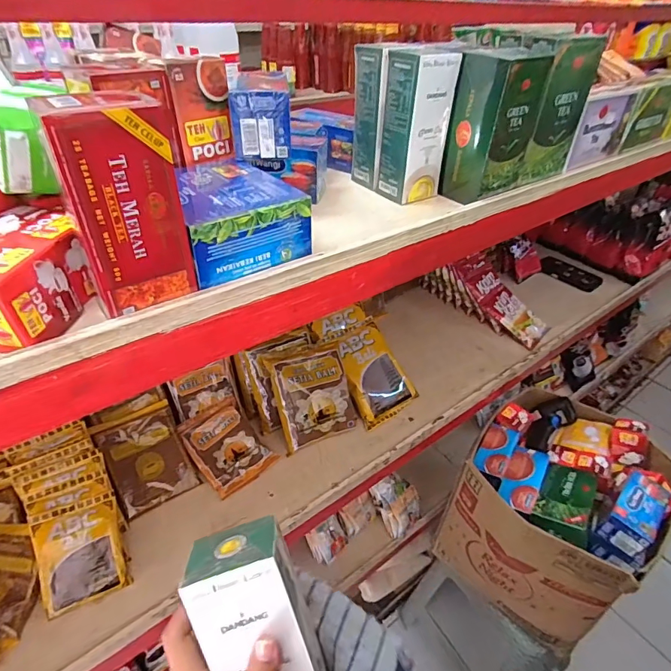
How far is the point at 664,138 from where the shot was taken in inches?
30.24

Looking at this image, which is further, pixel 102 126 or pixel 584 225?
pixel 584 225

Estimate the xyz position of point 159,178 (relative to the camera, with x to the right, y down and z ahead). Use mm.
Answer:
(-113, -100, 276)

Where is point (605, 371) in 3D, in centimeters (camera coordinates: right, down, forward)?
(90.4, 12.0, 145.2)

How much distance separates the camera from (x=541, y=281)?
115.1 centimetres

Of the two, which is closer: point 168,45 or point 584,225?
point 168,45

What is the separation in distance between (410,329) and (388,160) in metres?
0.51

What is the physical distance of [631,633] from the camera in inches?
52.09

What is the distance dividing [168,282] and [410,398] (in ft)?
1.88

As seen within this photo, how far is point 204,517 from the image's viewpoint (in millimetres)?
621

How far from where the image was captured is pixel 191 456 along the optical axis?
667 mm

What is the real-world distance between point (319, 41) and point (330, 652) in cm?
119.2

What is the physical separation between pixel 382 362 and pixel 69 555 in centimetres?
53.7

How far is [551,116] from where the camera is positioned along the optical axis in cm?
51.6

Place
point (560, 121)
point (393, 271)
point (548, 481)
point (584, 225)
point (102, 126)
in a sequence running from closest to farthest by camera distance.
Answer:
point (102, 126), point (393, 271), point (560, 121), point (548, 481), point (584, 225)

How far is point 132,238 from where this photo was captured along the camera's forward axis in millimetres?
285

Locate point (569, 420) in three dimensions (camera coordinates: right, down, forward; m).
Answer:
(0.493, 0.178, 0.910)

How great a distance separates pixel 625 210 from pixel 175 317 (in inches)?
49.00

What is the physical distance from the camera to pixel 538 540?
0.72 m

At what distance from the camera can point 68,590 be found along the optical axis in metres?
0.52

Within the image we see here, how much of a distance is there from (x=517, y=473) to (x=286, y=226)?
661mm

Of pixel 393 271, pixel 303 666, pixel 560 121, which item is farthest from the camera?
pixel 560 121

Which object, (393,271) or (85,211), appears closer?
(85,211)
